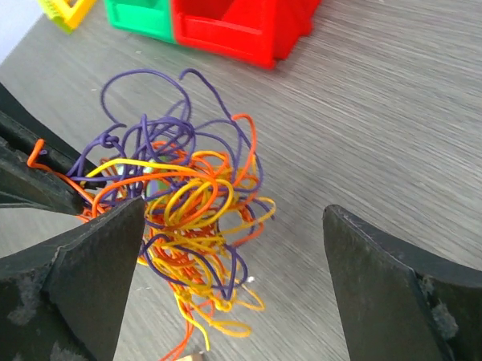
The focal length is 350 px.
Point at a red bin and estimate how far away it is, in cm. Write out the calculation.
Position in the image: (240, 15)
Edge pixels: (173, 22), (311, 22)
Span in pixels = 311 - 173 = 138 px
True span ~ 13.0 cm
Depth = focal length * true span / span in pixels = 350 * 13.0 / 138 = 33.0 cm
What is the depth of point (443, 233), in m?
0.210
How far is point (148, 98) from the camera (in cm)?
37.8
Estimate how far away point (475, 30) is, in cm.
24.8
